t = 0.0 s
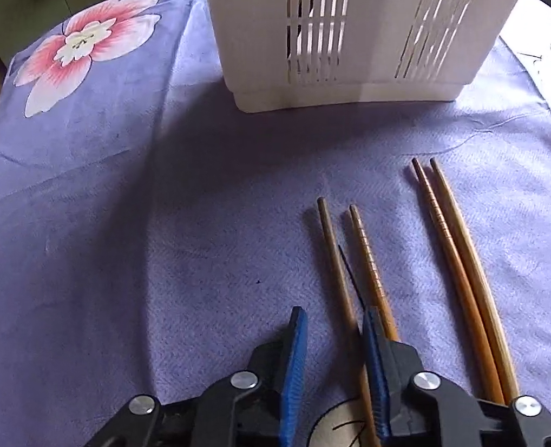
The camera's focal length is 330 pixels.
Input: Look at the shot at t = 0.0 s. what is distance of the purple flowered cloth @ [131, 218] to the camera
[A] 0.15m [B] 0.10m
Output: A
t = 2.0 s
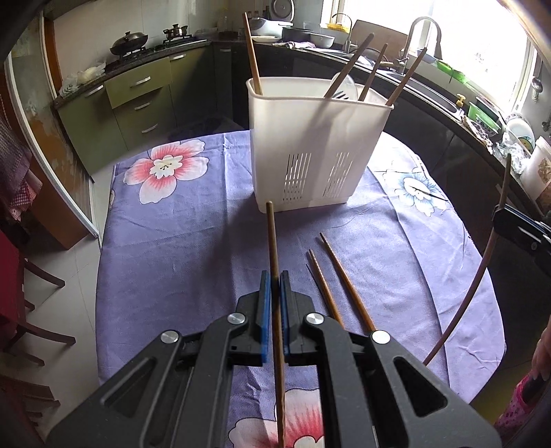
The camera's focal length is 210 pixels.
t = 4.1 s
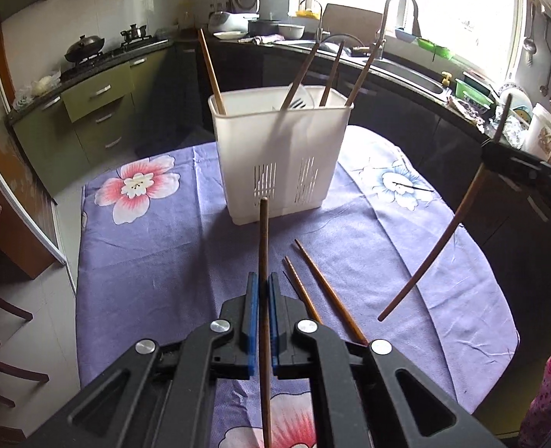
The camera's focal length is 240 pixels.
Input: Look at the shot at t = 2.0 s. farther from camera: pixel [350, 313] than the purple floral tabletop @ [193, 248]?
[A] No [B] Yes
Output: A
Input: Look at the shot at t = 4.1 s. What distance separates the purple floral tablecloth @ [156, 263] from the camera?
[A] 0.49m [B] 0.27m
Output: B
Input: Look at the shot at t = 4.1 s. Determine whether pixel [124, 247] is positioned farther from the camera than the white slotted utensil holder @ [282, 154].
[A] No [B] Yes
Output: B
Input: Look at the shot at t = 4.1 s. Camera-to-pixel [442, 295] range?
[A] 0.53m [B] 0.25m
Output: B
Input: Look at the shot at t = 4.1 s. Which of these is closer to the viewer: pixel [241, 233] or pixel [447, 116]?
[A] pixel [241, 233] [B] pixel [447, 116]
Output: A
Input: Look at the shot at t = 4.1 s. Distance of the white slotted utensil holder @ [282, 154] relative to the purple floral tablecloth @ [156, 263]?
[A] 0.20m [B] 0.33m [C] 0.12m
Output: A
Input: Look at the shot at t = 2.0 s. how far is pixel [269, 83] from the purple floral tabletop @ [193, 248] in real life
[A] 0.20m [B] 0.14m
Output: A
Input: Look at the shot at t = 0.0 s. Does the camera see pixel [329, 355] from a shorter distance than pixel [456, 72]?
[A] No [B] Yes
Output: B
